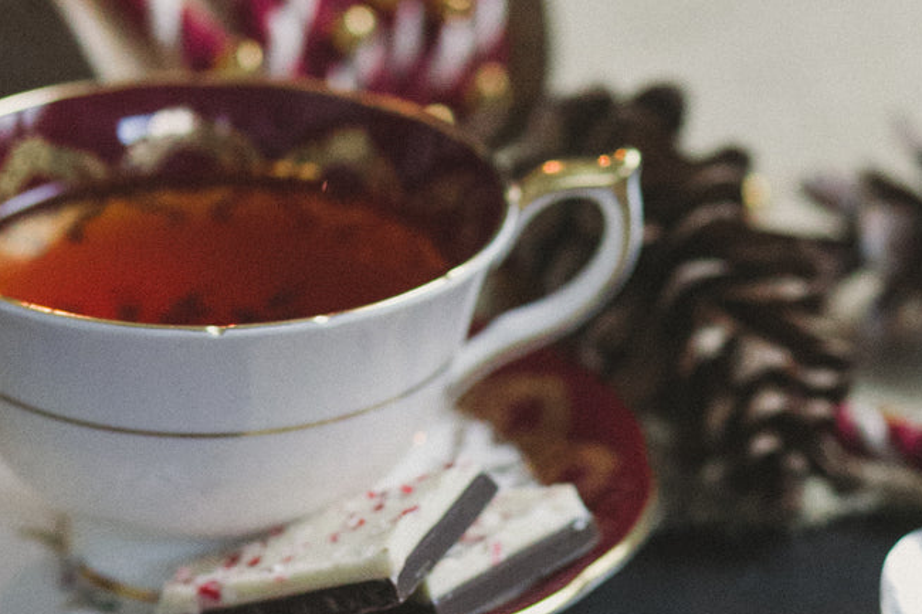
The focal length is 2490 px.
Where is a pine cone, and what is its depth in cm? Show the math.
Location: (704, 311)
Edge pixels: (590, 92), (796, 506)
Size in the image = √((796 − 590)² + (506 − 92)²) = 462 px
Real size ≈ 7.8 cm
Distance = focal length × real size ÷ size in the image = 2490 × 7.8 ÷ 462 = 42.0 cm
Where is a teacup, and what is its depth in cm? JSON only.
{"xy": [224, 382], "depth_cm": 34.5}
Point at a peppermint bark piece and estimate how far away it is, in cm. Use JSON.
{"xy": [325, 559], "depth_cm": 34.4}
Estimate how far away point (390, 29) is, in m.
0.467
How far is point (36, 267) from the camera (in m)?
0.376
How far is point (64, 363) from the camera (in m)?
0.345
